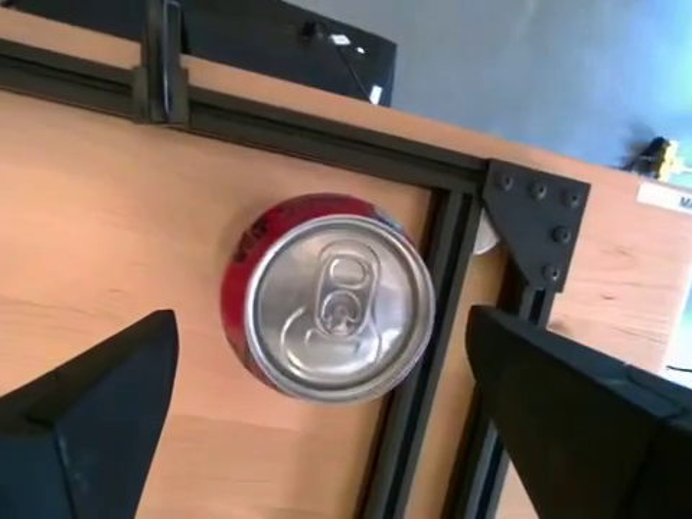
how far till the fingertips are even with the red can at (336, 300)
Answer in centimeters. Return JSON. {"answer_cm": 2.3}
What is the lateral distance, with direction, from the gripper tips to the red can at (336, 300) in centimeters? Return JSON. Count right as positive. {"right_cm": 0.6}
